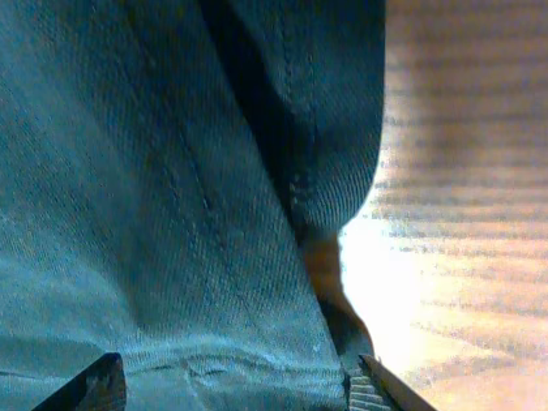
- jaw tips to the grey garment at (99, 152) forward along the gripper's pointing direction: 3.0cm
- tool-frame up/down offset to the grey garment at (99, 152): 4.6cm up
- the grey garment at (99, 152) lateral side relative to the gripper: left
